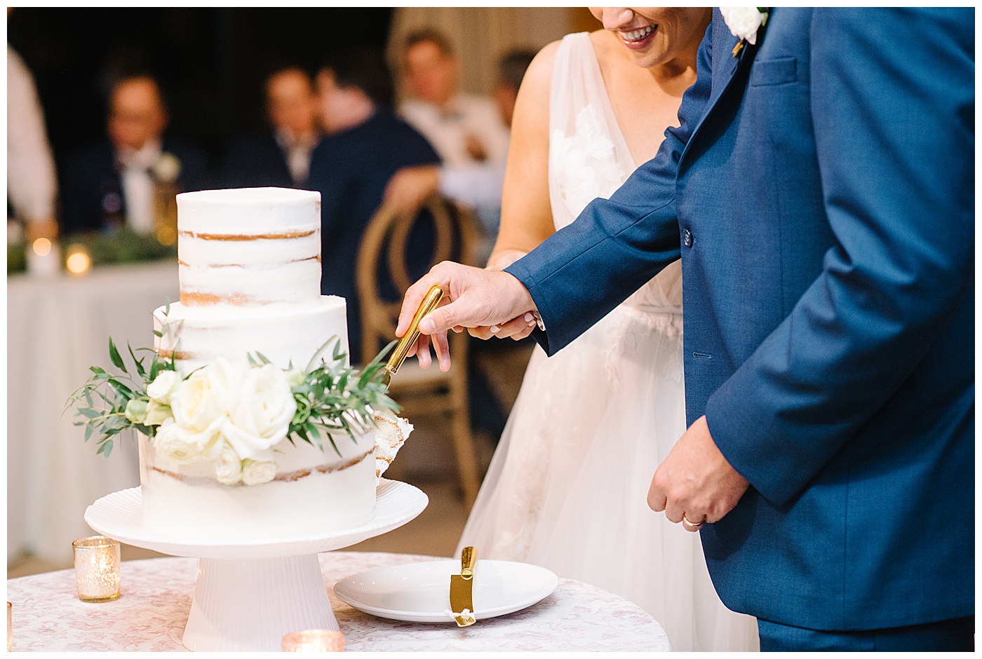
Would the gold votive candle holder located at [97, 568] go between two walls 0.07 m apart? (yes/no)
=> yes
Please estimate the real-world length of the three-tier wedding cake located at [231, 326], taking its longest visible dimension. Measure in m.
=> It's about 0.36 m long.
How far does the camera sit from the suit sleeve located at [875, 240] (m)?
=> The suit sleeve located at [875, 240] sits about 1.62 m away.
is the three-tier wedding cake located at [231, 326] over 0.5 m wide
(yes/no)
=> no
